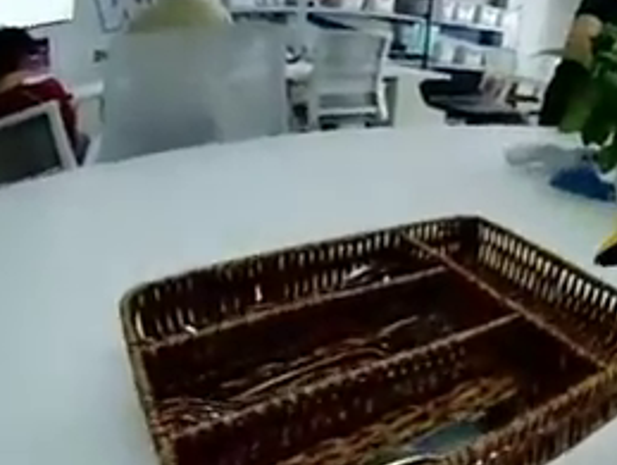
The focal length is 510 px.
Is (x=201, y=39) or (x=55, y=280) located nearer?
(x=55, y=280)

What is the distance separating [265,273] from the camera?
1.374 feet

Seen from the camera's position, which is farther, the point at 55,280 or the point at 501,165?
the point at 501,165

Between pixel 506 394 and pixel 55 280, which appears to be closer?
pixel 506 394

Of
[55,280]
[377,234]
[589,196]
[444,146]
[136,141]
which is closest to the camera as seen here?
[377,234]

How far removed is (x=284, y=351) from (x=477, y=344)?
0.136m

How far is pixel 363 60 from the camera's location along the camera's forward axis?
9.764ft

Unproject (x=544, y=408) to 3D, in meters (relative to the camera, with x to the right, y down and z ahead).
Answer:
(0.121, 0.093, 0.230)

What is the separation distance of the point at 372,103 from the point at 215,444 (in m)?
2.991

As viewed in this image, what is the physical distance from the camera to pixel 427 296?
15.62 inches

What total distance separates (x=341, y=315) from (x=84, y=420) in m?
0.206

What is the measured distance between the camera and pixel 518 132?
4.214 ft

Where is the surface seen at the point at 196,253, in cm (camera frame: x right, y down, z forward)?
(-12.4, 2.0, 54.5)

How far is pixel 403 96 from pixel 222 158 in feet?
7.183

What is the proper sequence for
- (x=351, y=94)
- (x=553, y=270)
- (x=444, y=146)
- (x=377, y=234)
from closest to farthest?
(x=553, y=270) → (x=377, y=234) → (x=444, y=146) → (x=351, y=94)

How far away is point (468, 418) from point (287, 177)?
1.893 feet

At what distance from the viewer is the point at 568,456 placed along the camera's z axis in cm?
25.2

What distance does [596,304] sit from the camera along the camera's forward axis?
360 mm

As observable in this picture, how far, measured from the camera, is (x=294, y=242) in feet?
1.849

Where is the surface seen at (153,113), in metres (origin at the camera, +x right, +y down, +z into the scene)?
(-0.390, -0.288, 1.166)

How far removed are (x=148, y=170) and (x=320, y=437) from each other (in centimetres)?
72.1

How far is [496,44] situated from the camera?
202.40 inches

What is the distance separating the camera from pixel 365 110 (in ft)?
10.101
